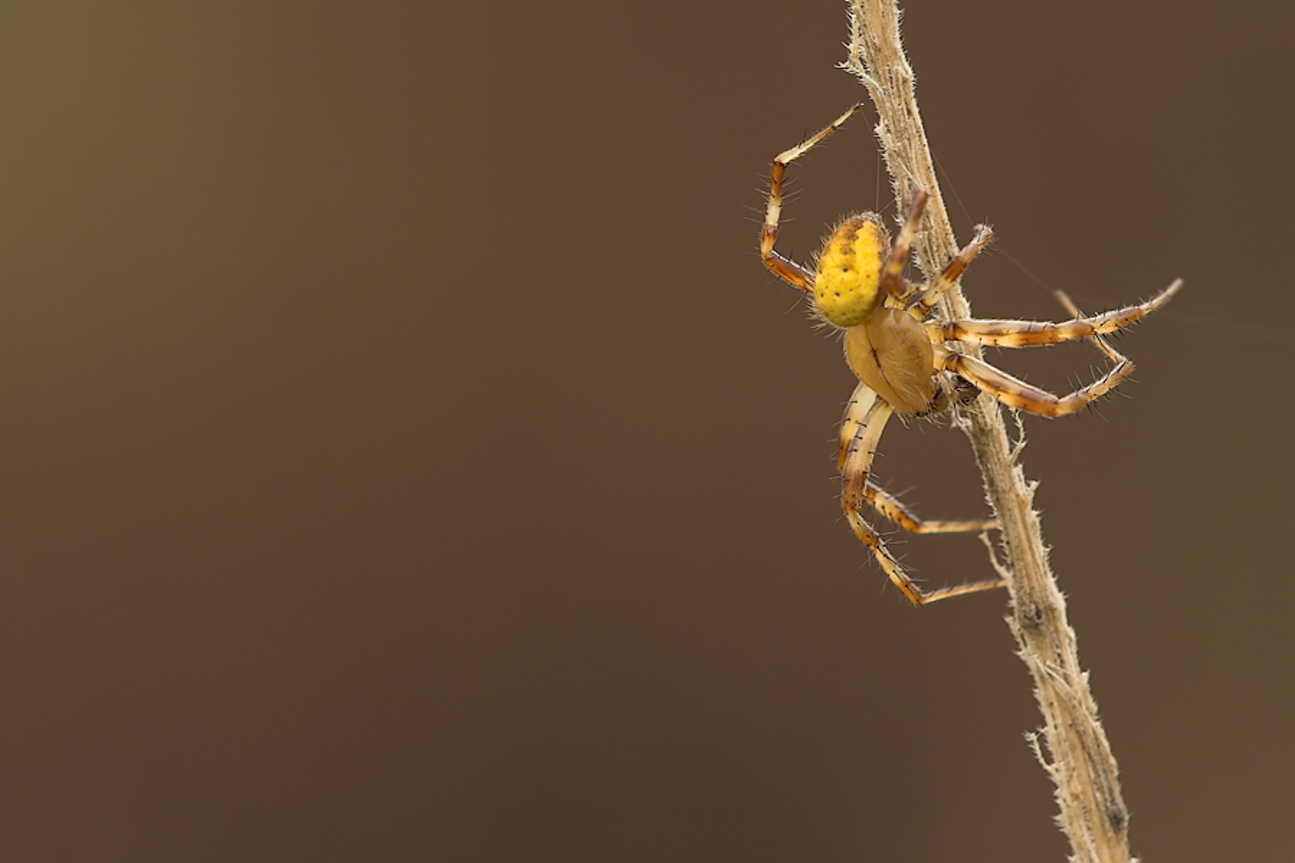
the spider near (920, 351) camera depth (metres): 0.048
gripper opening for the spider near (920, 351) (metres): 0.011
